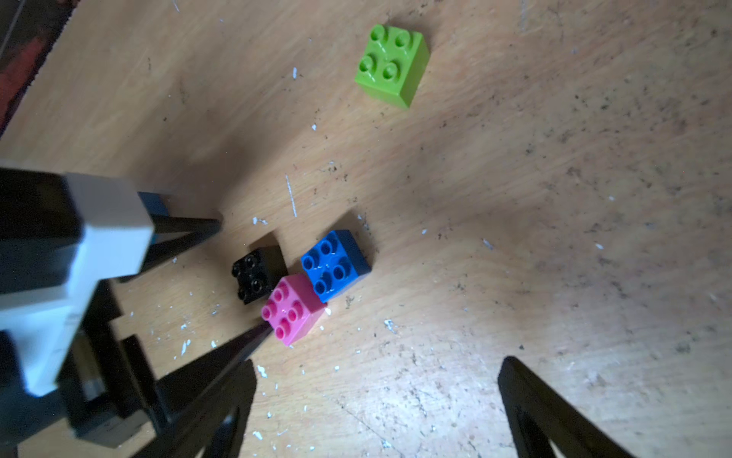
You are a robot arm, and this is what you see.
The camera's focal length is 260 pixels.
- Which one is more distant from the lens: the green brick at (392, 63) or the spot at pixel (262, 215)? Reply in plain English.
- When the green brick at (392, 63) and the spot at pixel (262, 215) are compared by camera distance, the farther is the spot at pixel (262, 215).
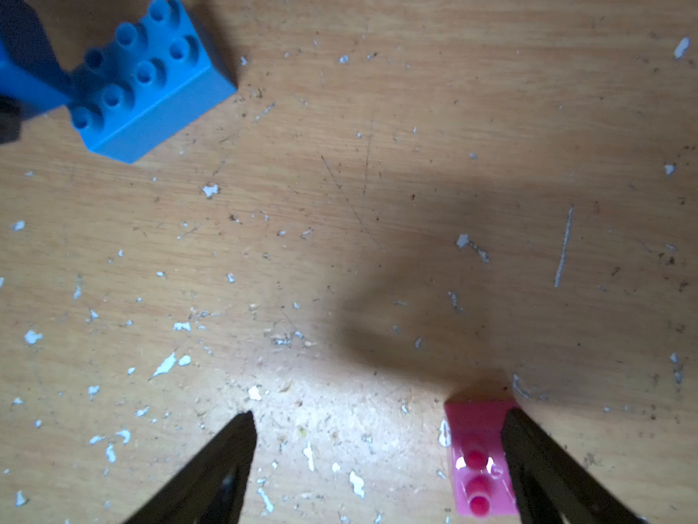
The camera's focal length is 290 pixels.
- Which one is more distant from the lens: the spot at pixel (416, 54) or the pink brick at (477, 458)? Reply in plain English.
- When the spot at pixel (416, 54) and the pink brick at (477, 458) are compared by camera distance, the farther is the spot at pixel (416, 54).
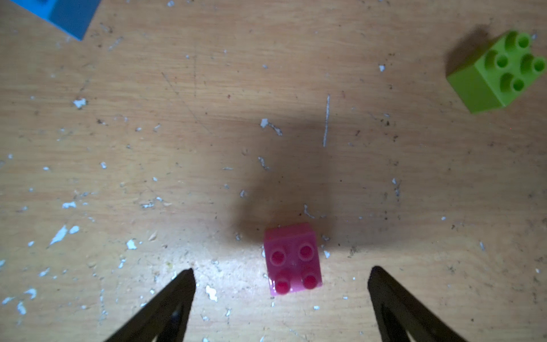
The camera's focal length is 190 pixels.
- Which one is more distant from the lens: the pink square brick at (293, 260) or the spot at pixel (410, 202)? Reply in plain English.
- When the pink square brick at (293, 260) and the spot at pixel (410, 202) are compared by camera distance, the farther is the spot at pixel (410, 202).
